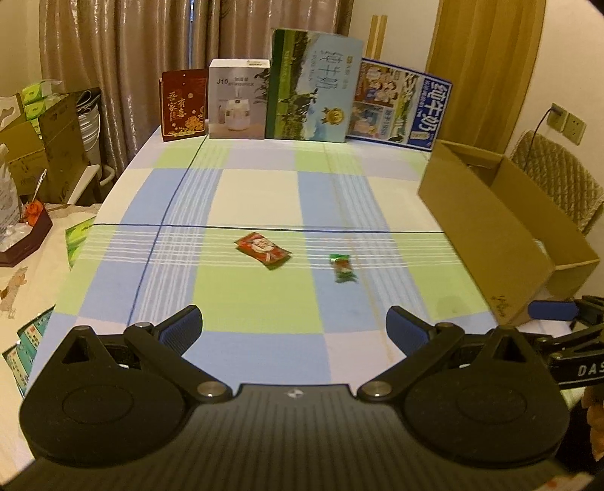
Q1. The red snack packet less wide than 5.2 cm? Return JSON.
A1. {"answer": true}

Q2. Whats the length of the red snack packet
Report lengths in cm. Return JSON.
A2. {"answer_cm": 6.8}

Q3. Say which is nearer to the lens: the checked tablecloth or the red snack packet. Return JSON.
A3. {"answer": "red snack packet"}

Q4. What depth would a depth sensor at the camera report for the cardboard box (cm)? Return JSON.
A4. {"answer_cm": 34.8}

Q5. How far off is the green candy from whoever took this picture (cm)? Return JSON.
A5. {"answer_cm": 36.7}

